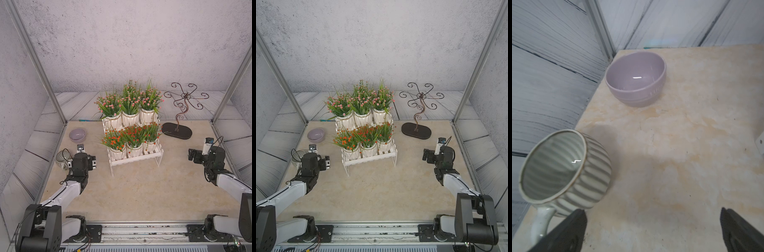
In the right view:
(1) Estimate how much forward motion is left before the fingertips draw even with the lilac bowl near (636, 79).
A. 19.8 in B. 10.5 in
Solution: B.
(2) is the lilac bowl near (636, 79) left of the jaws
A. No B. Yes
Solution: B.
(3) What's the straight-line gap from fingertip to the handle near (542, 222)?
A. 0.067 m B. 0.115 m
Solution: B.
